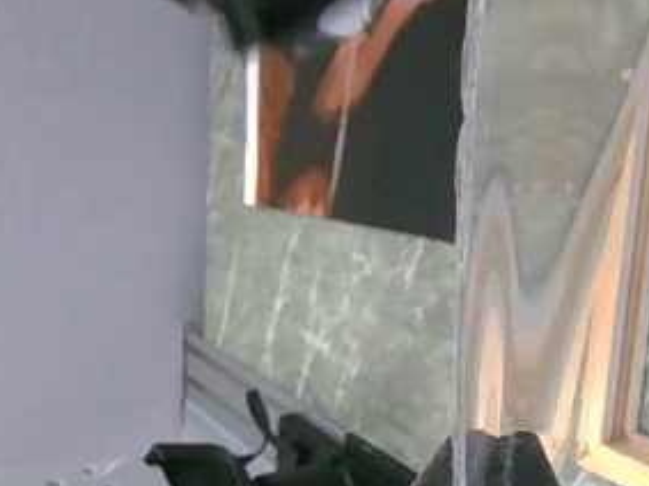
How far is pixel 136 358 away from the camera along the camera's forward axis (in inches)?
36.23

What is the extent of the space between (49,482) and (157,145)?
373 millimetres

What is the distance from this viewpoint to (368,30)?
0.654 meters

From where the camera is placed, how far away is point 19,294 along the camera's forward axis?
85.9cm

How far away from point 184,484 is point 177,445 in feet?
0.109

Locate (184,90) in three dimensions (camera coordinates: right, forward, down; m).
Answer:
(-0.110, 0.889, -0.126)

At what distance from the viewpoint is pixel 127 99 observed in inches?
34.15

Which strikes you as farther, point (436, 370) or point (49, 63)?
point (49, 63)

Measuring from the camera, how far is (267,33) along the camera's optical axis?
0.363 meters

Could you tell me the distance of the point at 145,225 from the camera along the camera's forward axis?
898 mm

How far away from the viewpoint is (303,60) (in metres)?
0.728

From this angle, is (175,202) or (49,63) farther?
(175,202)

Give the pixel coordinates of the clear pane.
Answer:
[558, 51]

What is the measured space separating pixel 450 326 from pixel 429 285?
0.032 m

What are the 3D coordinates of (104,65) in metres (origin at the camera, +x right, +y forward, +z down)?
(-0.167, 0.853, -0.138)

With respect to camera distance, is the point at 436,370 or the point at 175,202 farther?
the point at 175,202

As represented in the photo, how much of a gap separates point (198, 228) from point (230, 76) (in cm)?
14.8

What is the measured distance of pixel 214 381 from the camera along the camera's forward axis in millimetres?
895
